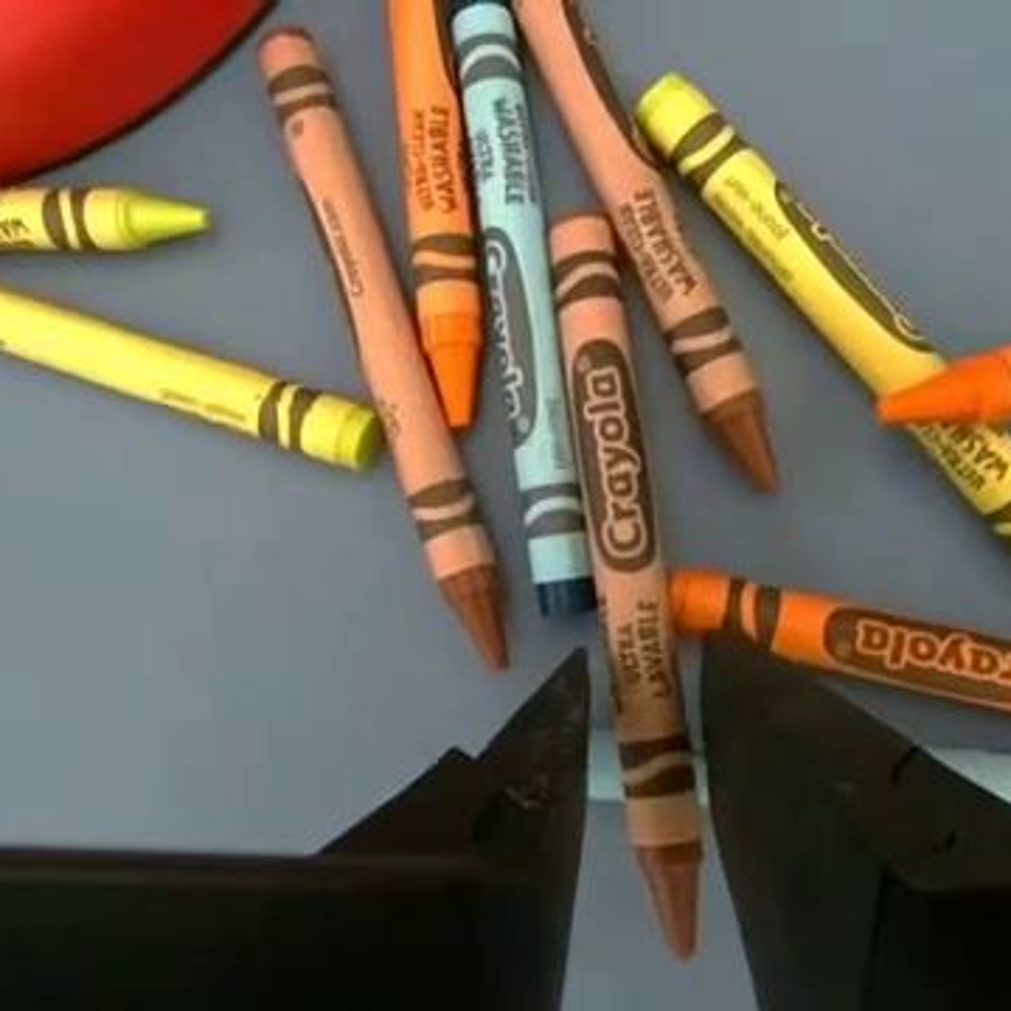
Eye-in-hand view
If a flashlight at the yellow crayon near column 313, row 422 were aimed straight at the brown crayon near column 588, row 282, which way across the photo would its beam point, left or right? Right.
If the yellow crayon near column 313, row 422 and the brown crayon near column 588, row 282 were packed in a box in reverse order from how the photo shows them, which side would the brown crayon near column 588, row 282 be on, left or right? Left.
